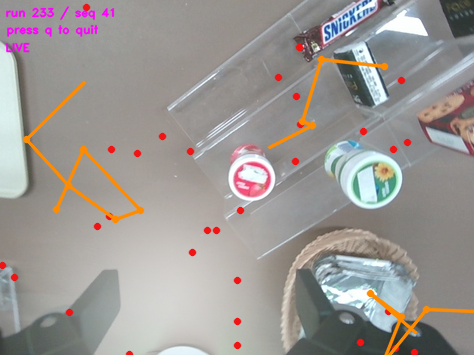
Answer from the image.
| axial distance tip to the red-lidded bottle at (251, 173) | 20.3cm |
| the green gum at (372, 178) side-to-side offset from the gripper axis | 14.8cm right |
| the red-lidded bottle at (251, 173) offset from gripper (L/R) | 3.7cm right |
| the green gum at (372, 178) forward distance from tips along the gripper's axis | 14.0cm |
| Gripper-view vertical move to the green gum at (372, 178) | up |
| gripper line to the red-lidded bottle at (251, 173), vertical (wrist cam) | 2.1cm up |
